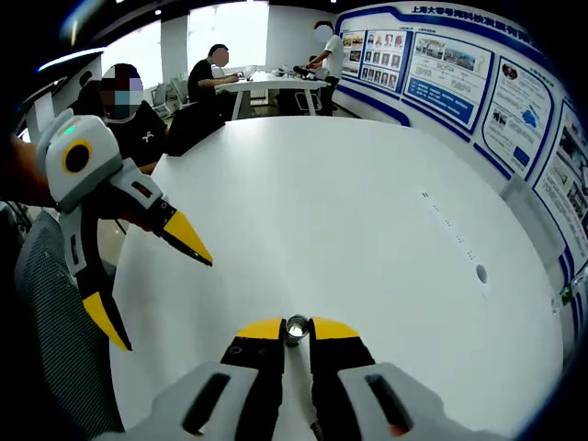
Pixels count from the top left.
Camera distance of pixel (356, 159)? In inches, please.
16.5
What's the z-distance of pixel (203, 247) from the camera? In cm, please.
13.1
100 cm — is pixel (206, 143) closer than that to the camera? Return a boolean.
True
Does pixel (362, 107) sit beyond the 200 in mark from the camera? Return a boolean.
False
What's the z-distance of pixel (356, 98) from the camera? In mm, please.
2858
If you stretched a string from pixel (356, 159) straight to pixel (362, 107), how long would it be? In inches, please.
127.8
